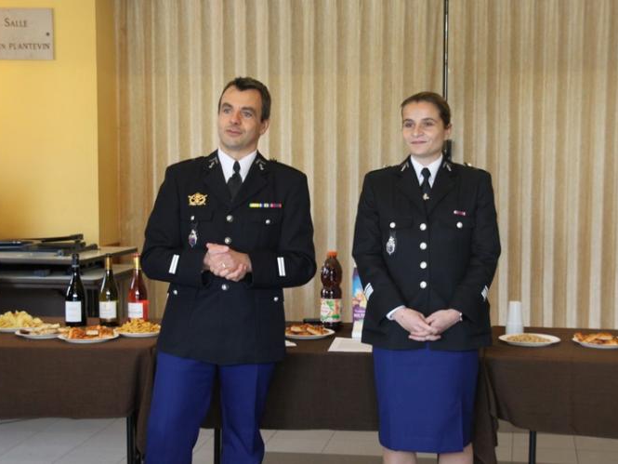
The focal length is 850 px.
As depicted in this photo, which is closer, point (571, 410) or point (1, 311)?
point (571, 410)

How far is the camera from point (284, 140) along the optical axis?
20.4 feet

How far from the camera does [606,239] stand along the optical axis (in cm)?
594

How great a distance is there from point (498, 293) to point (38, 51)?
3.61 metres

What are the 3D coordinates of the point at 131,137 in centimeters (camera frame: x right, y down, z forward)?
(-132, -70, 632)

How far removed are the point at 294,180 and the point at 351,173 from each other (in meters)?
3.32

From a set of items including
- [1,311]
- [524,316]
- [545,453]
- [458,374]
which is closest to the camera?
[458,374]

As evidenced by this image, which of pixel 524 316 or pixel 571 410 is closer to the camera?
pixel 571 410

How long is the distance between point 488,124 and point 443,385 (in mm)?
3581

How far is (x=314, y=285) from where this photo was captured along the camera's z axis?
20.7 feet

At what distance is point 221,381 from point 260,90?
0.98 meters

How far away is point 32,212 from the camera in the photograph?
589 centimetres

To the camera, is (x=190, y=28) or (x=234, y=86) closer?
(x=234, y=86)

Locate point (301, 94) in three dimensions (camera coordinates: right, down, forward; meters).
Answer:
(-0.05, -1.00, 6.18)

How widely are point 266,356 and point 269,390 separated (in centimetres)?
42

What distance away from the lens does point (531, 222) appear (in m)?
6.00

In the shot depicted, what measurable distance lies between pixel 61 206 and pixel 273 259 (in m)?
3.52

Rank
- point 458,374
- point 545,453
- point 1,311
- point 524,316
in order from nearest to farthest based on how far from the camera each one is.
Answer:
point 458,374 < point 545,453 < point 1,311 < point 524,316

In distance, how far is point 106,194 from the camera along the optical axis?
6044 mm

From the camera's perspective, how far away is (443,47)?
6.00 metres

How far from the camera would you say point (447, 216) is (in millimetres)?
2812

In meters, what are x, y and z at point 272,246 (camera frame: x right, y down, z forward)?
(-0.12, 0.05, 2.85)

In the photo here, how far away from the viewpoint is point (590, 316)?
5.98 m
